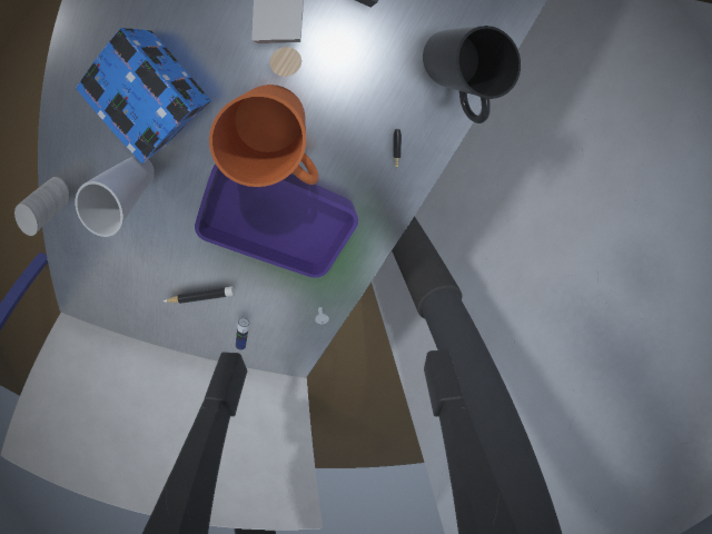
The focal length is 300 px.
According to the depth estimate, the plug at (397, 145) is 35.8 centimetres from the camera.
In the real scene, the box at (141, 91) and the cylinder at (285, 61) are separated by 14.8 centimetres, point to point.
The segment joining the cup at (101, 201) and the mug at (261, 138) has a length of 21.5 centimetres.
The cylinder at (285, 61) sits 25.2 centimetres from the camera.
